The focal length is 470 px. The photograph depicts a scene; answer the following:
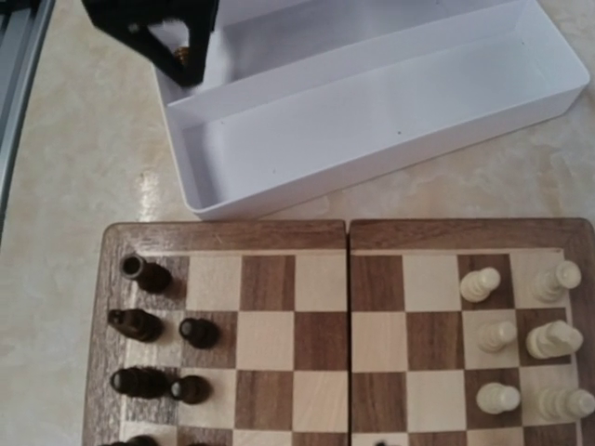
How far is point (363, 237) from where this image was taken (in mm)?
256

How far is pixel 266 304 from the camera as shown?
0.25 m

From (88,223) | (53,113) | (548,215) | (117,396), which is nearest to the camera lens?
(117,396)

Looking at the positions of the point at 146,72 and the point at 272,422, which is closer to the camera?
the point at 272,422

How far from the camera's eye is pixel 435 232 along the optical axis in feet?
0.83

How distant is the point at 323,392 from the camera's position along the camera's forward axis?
0.23 metres

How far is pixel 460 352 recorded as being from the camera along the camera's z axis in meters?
0.23

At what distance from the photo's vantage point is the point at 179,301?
254 mm

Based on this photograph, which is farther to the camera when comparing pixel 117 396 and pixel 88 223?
pixel 88 223

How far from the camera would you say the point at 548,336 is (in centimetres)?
20.3

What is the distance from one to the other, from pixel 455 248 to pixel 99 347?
20.4 cm

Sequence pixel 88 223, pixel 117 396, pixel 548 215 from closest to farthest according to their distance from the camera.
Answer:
pixel 117 396, pixel 548 215, pixel 88 223

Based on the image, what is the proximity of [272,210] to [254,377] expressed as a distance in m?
0.10

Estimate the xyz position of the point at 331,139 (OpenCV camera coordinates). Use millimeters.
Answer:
(25, -55, 306)

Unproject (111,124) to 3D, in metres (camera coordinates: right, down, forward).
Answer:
(-0.132, -0.071, 0.328)

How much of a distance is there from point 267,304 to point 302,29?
21.0 centimetres

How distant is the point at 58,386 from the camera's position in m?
0.27

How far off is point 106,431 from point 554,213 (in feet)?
0.97

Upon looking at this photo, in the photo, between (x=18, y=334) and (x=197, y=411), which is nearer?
(x=197, y=411)

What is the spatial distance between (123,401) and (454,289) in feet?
0.61

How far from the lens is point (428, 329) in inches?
9.32

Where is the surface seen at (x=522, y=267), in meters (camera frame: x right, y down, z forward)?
(0.125, 0.024, 0.243)

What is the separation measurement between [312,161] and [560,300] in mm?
169
